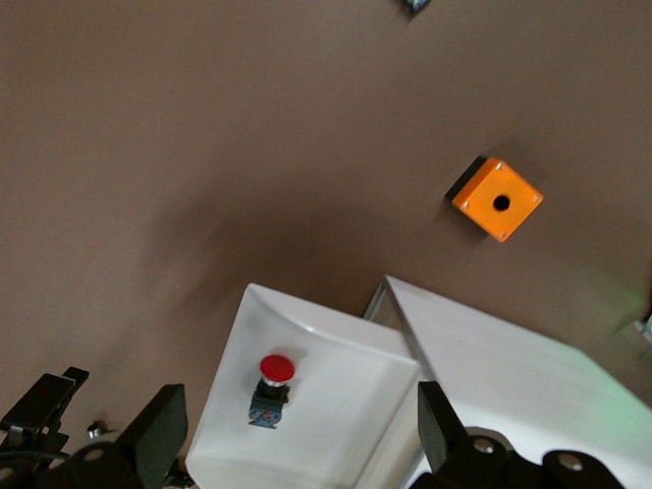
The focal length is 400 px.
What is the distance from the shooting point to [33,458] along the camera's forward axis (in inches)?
16.20

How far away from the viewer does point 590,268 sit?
23.31 inches

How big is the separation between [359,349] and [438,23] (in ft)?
1.283

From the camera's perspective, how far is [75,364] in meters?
0.616

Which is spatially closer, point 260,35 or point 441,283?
point 260,35

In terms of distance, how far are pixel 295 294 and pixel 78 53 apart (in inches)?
16.16

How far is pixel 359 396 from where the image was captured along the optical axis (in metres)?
0.445

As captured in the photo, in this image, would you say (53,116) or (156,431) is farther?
(53,116)

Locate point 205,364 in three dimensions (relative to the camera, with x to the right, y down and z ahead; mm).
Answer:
(-196, 188, 625)

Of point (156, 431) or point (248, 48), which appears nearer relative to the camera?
point (156, 431)

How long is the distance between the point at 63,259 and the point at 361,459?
1.591 feet

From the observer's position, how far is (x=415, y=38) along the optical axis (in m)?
0.473

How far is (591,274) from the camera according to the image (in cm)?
59.6

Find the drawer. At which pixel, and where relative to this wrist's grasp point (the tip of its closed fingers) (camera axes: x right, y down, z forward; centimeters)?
[336, 428], offset (2.1, 15.5, 29.9)

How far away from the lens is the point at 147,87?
0.481 m

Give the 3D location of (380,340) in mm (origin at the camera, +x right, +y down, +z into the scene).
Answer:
(53, 95, 396)

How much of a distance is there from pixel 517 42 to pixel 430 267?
1.017ft

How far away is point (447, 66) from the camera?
19.15 inches

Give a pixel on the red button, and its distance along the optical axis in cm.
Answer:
[275,379], 41.1 cm
